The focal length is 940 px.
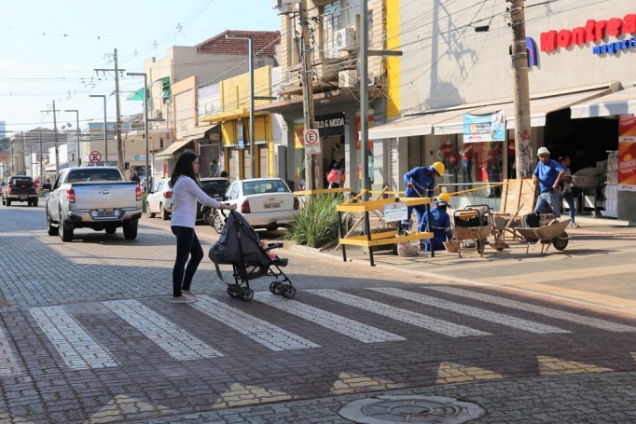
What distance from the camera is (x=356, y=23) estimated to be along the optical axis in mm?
34098

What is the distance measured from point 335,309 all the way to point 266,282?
9.25 ft

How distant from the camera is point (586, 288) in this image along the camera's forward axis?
13143 millimetres

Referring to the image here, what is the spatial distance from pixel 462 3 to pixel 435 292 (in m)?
17.2

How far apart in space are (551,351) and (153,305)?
5.16 metres

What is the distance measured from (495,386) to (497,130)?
45.1 feet

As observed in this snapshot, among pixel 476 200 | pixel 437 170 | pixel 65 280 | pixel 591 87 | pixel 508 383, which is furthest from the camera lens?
pixel 476 200

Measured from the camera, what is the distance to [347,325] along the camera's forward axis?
9987 millimetres

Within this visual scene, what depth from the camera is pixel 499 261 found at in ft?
54.0

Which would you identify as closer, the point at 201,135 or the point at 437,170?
the point at 437,170

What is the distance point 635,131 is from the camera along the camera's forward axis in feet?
71.1

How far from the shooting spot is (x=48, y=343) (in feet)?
30.4

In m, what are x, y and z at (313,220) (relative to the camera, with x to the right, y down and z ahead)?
(-0.09, 0.18, 20.01)

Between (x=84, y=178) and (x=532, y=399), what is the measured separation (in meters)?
18.7

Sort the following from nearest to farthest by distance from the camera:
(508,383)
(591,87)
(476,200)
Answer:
(508,383)
(591,87)
(476,200)

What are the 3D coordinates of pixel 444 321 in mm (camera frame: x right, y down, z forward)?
(1379, 1195, 10306)

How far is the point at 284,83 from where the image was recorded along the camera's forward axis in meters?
40.3

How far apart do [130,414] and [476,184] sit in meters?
22.1

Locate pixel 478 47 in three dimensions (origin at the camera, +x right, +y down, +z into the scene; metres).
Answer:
(4.59, -4.72, 27.35)

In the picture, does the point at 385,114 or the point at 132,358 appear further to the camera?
the point at 385,114

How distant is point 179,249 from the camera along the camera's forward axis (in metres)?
12.1

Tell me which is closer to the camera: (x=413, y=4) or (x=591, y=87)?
(x=591, y=87)

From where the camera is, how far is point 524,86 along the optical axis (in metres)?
19.2
